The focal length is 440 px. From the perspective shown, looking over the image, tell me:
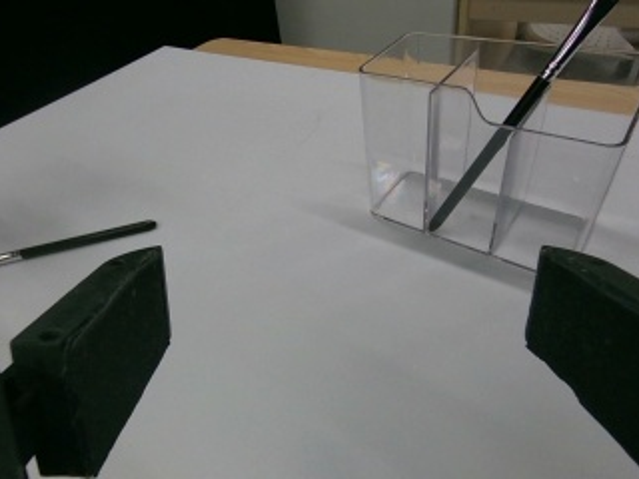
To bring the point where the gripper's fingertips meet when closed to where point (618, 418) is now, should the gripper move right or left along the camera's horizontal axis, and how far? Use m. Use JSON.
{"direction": "right", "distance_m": 0.047}

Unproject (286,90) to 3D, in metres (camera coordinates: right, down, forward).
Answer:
(-0.035, -0.159, 0.463)

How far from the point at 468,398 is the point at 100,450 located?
169 mm

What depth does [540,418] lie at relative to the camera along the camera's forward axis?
187 mm

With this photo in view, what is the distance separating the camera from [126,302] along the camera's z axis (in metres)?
0.075

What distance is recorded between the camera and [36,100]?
3.938 feet

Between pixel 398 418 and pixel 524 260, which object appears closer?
pixel 398 418

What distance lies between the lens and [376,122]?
244 mm

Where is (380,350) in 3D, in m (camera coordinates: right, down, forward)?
(0.031, 0.056, 0.221)

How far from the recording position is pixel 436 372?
208 mm

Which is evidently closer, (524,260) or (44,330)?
(44,330)

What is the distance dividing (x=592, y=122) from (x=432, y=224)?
0.326 ft

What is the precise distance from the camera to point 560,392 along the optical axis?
0.194 metres

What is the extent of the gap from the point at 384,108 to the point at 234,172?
16.5 centimetres

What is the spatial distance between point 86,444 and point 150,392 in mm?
172

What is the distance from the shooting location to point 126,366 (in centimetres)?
7.4

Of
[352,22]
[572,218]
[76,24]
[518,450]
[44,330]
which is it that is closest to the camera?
[44,330]

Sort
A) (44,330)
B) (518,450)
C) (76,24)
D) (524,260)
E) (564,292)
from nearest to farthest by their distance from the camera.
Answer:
(44,330) → (564,292) → (518,450) → (524,260) → (76,24)

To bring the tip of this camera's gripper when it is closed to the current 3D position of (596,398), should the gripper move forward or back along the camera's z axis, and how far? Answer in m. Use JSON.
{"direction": "back", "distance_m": 0.030}

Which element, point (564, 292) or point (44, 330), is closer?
point (44, 330)

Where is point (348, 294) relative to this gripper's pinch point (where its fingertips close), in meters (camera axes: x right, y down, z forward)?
(0.011, 0.025, 0.137)

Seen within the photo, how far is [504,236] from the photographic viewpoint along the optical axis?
9.47 inches

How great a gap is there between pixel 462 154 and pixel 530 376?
11.1 centimetres

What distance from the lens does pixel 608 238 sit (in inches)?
10.03

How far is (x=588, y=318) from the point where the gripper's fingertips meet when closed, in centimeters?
5.4

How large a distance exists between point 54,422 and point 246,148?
0.344 m

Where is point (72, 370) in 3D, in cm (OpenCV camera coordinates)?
(-3.5, 1.8, 6.0)
